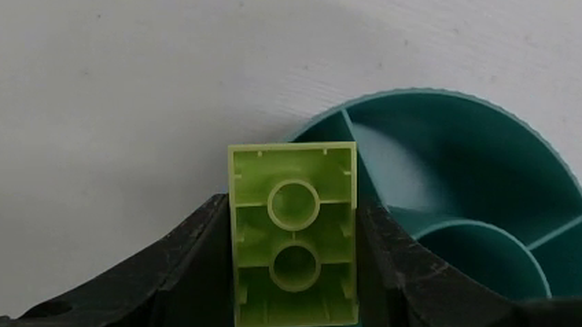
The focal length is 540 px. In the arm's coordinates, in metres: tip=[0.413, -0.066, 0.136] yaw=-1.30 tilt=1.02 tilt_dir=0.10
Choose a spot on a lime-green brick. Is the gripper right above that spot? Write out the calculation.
Lime-green brick: pixel (294, 254)
Going straight down, the gripper lands at: (293, 207)
Error right in the picture ≈ -0.002 m
Error up in the picture ≈ -0.012 m
Picture right, in the arm's axes = (cos(yaw), sin(yaw)) = (cos(-1.30), sin(-1.30)) = (0.267, -0.964)
Picture up, in the arm's axes = (-sin(yaw), cos(yaw)) = (0.964, 0.267)
Move = error right × picture right + error up × picture up = -0.002 × (0.267, -0.964) + (-0.012) × (0.964, 0.267) = (-0.012, -0.001) m
Goal = tip + move = (0.413, -0.066) + (-0.012, -0.001) = (0.401, -0.067) m
Length of the move = √((-0.012)² + (-0.001)²) = 0.012 m
Lined up (within 0.02 m)? 0.012 < 0.02, so yes
